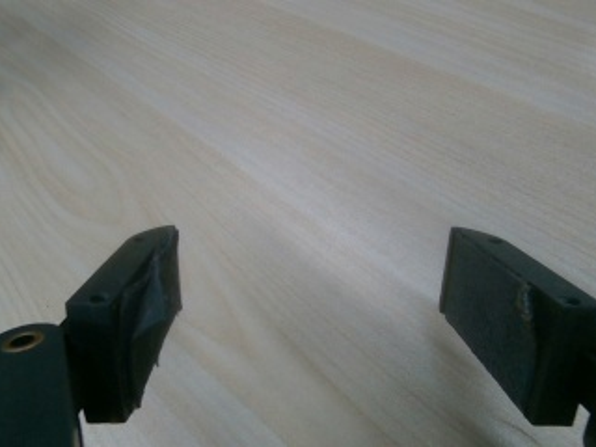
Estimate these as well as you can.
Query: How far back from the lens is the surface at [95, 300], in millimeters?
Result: approximately 66 mm
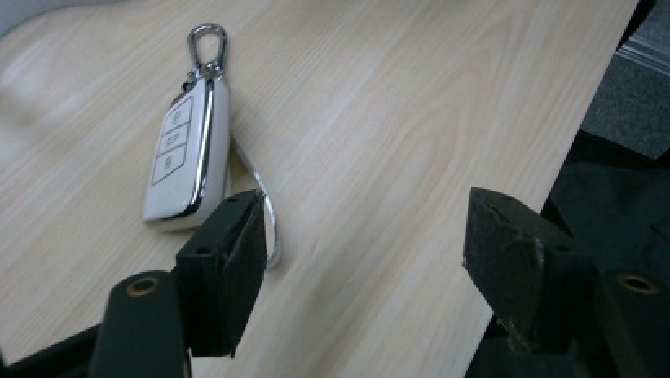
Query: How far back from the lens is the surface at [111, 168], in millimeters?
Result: approximately 175 mm
